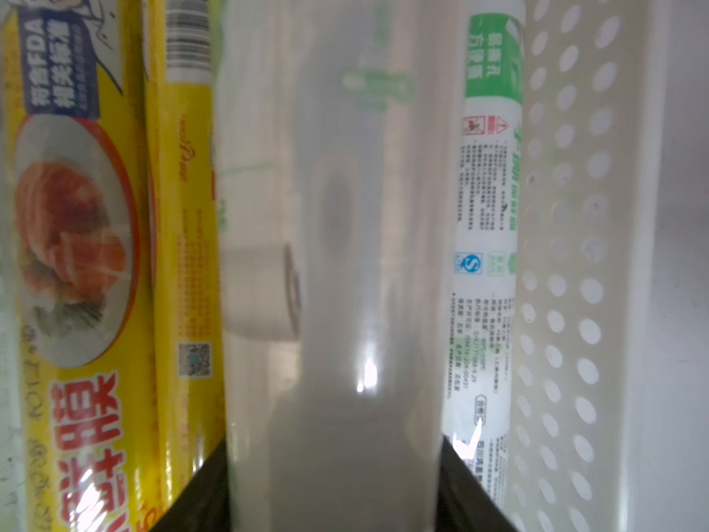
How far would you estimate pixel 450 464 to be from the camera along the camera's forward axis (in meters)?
0.07

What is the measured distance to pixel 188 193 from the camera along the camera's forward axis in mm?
86

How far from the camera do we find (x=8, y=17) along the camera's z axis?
7.5cm

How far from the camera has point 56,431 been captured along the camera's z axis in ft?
0.27

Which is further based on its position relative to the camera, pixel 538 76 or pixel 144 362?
pixel 538 76

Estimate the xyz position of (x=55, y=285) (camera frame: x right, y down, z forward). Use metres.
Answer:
(-0.089, 0.005, 0.082)

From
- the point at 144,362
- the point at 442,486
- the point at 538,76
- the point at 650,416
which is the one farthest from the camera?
the point at 650,416

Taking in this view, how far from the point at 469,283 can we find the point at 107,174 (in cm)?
13.8

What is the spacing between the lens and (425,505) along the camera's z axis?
0.07 metres

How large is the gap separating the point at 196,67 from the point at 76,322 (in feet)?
0.26

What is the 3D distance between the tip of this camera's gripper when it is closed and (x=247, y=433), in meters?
0.05

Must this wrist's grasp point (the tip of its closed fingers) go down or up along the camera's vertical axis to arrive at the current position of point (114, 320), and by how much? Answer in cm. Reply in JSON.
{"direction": "up", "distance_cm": 3.4}

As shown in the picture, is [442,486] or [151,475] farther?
[151,475]

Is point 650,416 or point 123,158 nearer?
point 123,158

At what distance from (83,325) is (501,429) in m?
0.17

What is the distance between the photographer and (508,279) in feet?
0.44

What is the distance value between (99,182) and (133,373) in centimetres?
5.7

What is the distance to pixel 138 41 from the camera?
0.09m

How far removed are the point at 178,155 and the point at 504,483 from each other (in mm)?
186

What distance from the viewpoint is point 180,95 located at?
0.08m

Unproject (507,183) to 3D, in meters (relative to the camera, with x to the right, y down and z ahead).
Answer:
(0.065, -0.033, 0.131)

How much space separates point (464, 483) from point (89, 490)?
0.11 metres

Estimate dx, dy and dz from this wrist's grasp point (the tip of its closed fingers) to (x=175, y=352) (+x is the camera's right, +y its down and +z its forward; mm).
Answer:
(-49, -25, -6)

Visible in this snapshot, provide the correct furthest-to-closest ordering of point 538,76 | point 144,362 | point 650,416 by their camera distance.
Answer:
point 650,416 → point 538,76 → point 144,362

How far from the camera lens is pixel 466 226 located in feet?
0.43

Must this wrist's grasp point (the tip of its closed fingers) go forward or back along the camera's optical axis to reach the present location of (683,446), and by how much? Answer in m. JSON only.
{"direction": "forward", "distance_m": 0.117}

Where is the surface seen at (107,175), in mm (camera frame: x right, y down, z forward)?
(-75, -26, 84)
